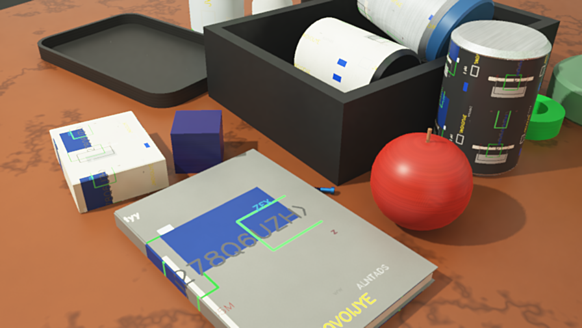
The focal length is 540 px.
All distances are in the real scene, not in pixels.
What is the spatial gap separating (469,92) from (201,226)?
0.22 meters

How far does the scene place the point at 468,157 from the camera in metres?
0.44

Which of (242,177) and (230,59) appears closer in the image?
(242,177)

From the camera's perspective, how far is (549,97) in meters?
0.55

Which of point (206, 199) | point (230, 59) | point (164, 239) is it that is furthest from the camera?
point (230, 59)

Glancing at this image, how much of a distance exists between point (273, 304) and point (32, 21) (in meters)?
0.62

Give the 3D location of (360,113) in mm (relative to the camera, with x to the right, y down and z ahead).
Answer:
(53, -38, 412)

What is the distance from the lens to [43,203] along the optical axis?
413mm

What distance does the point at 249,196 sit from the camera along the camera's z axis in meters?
0.40

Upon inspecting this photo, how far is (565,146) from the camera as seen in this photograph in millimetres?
492

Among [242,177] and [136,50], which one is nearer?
[242,177]

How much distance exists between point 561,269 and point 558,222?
0.169ft

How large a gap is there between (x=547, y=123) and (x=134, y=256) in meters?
0.38

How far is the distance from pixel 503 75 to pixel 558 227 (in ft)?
0.39

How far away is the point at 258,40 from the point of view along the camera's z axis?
0.56 meters

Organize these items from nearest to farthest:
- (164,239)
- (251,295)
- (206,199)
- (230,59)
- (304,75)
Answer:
(251,295) < (164,239) < (206,199) < (304,75) < (230,59)

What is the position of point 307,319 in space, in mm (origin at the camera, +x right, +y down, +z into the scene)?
(9, 89, 308)

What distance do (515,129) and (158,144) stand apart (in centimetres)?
30.1

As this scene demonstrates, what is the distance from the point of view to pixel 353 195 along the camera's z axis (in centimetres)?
42.6

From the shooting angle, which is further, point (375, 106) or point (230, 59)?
point (230, 59)

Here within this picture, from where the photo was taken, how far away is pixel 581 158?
0.47m

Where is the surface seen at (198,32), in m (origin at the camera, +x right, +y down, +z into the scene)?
(-0.115, -0.164, 0.673)

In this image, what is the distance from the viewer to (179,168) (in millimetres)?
445
